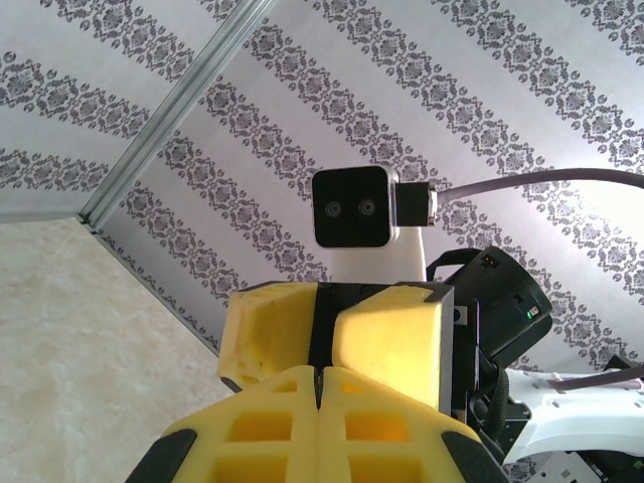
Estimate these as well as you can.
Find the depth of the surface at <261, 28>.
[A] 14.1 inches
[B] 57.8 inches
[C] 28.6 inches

[C]

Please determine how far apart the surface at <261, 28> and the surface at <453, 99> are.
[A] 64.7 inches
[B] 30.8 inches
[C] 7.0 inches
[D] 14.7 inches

[D]

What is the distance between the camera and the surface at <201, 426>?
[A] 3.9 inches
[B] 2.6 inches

[B]

